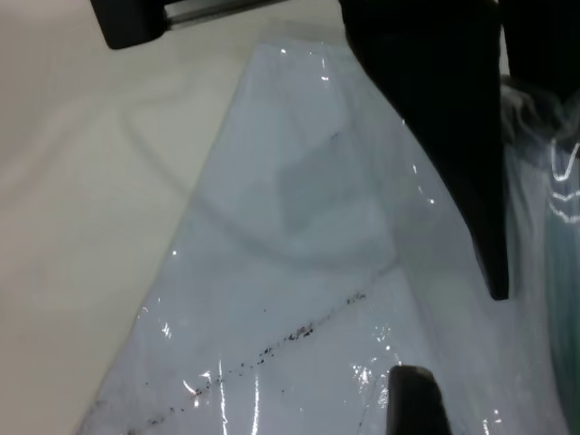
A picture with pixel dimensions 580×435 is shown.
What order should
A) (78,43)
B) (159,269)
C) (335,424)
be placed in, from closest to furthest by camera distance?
1. (335,424)
2. (159,269)
3. (78,43)

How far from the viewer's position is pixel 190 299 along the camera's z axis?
28.5 cm

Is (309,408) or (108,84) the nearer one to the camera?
(309,408)

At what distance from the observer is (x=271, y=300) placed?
0.913 feet

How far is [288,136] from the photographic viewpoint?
0.987 ft

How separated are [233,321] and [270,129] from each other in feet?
0.30

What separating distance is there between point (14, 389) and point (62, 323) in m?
0.04

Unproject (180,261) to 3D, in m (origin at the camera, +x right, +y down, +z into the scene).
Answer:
(-0.049, 0.020, 0.292)

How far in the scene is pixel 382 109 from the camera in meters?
0.30

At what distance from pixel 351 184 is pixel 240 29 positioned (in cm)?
10.1

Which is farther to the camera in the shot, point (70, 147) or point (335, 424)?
point (70, 147)

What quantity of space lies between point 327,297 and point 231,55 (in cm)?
13.1

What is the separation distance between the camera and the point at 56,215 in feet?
1.03

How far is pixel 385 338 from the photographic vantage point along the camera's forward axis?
0.26 meters

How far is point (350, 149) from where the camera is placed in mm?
293

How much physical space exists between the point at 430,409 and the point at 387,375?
158mm

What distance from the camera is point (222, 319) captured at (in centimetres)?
28.0

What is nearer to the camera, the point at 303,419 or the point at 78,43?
the point at 303,419

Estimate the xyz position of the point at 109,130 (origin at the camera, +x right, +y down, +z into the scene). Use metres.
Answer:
(-0.088, -0.043, 0.322)

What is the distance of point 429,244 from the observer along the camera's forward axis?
272mm

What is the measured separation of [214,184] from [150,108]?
55mm

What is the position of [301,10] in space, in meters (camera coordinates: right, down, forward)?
(0.006, -0.101, 0.321)

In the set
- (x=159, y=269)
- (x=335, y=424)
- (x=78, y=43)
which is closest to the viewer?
(x=335, y=424)
